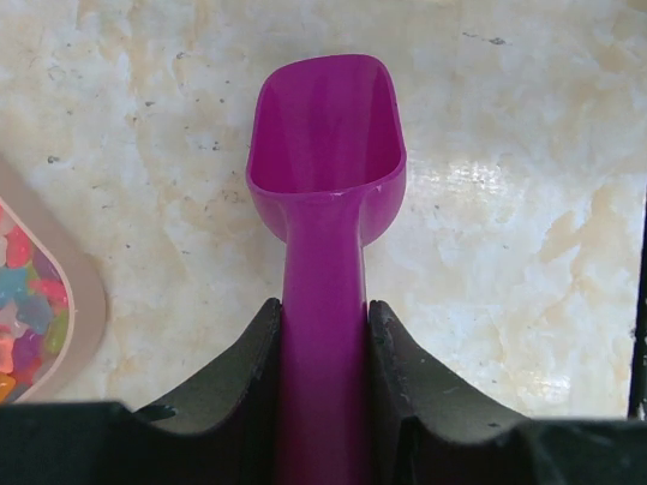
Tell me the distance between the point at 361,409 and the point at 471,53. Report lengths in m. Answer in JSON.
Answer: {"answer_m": 0.218}
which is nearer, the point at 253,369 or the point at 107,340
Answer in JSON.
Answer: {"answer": "point at 253,369"}
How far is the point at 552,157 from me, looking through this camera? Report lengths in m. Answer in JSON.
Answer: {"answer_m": 0.264}
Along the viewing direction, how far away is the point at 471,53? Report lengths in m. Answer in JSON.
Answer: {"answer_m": 0.269}
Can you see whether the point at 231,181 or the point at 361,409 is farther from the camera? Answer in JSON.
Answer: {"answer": "point at 231,181"}
